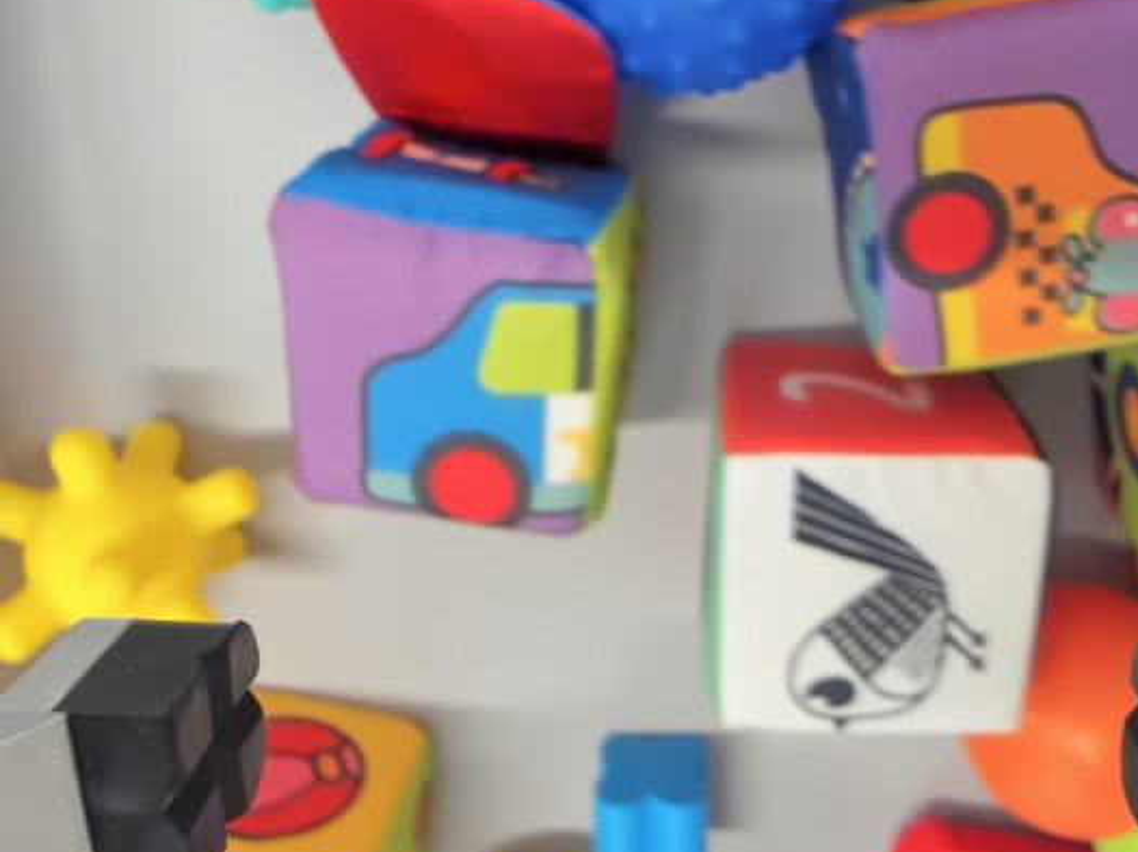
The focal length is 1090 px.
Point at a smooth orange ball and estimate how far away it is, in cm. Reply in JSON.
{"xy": [1050, 770], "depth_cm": 30.2}
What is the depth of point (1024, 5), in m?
0.225
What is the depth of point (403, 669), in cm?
36.5
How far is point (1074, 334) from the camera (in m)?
0.244
